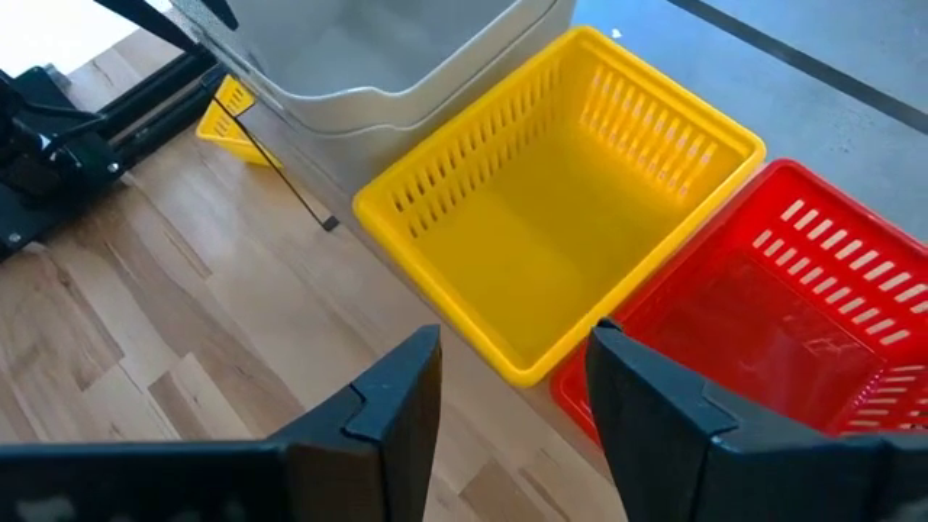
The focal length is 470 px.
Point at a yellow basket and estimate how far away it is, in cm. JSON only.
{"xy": [558, 238], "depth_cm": 26.8}
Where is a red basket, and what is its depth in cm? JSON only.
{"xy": [812, 313], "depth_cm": 24.5}
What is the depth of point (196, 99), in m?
0.52
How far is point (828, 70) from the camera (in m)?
1.10
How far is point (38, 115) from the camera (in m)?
0.44
